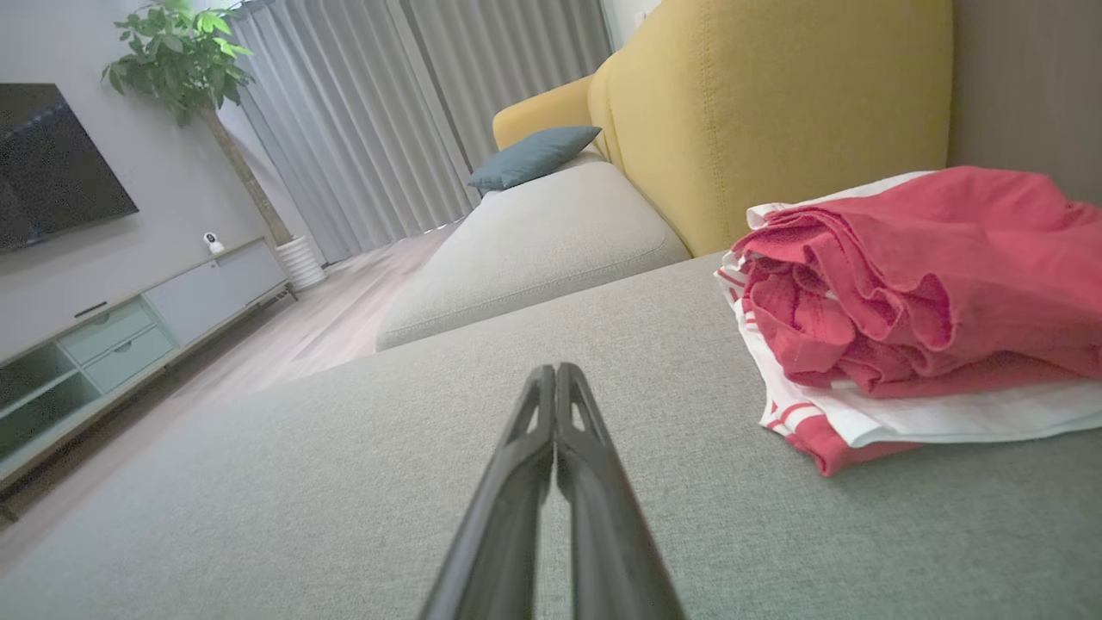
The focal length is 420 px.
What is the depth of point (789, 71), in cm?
46.1
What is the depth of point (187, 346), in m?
2.165
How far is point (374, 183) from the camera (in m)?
3.711
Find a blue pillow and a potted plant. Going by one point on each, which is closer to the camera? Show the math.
Blue pillow: pixel (529, 160), depth: about 164.5 cm
Potted plant: pixel (177, 67), depth: about 254.3 cm
Depths: 164.5 < 254.3
Answer: blue pillow
